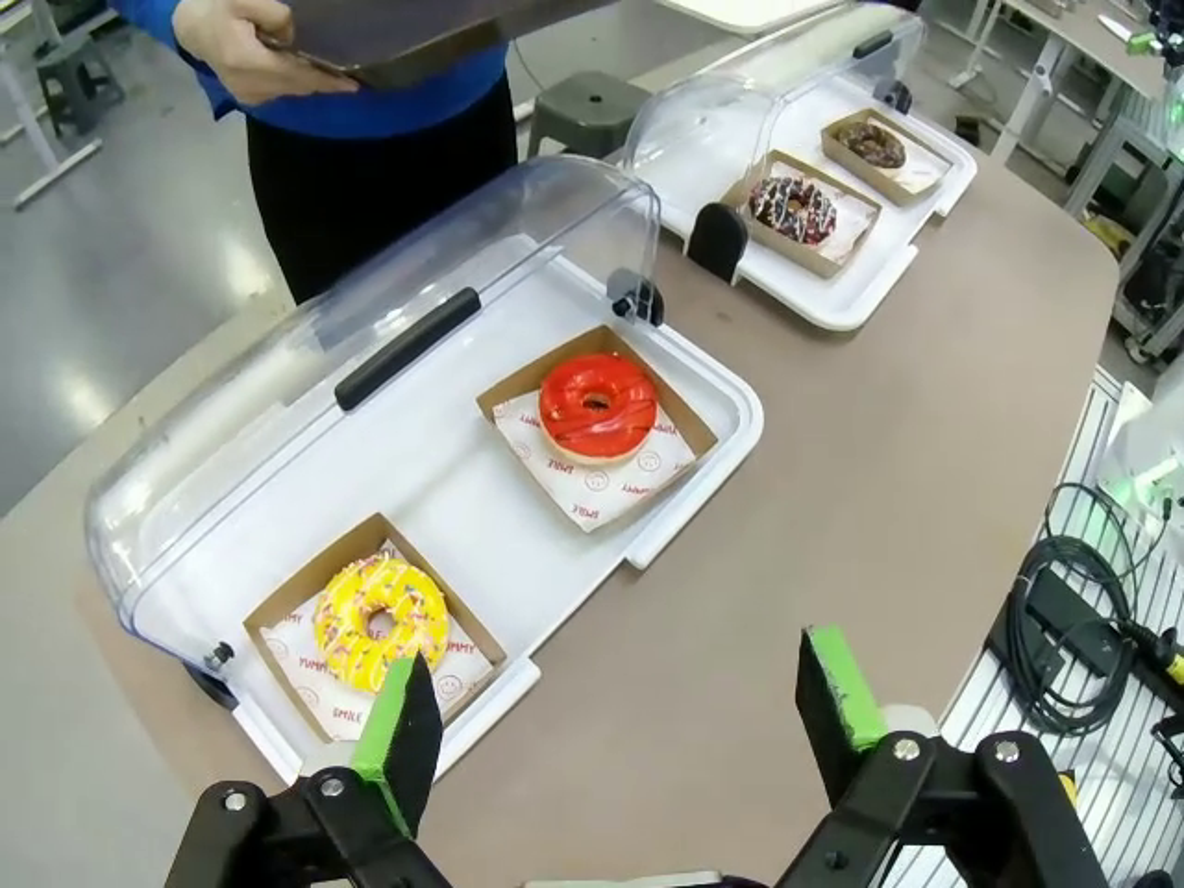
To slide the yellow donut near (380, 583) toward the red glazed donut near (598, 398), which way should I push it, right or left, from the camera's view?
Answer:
right
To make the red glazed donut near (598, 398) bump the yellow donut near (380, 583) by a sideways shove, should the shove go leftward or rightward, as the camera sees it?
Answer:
leftward
